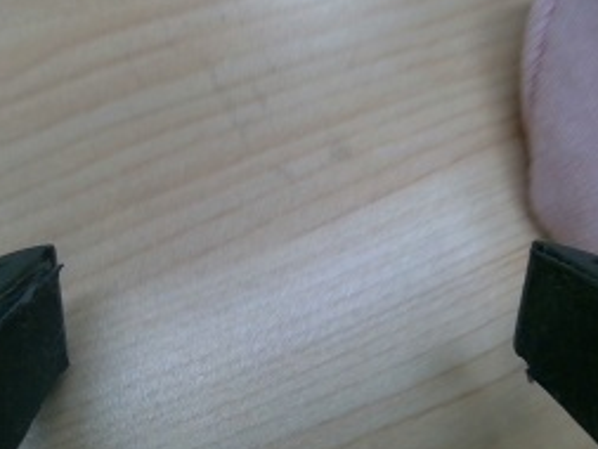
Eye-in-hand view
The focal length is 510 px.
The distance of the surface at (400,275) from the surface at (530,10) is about 100 millimetres.
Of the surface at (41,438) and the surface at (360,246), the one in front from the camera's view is the surface at (41,438).
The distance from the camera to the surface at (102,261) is 102 millimetres.
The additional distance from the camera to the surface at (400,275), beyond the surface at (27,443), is 29 millimetres.
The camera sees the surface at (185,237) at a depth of 109 millimetres.
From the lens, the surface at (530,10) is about 162 millimetres away.
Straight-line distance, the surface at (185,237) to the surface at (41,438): 48 millimetres.
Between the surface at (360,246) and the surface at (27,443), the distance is 77 millimetres.
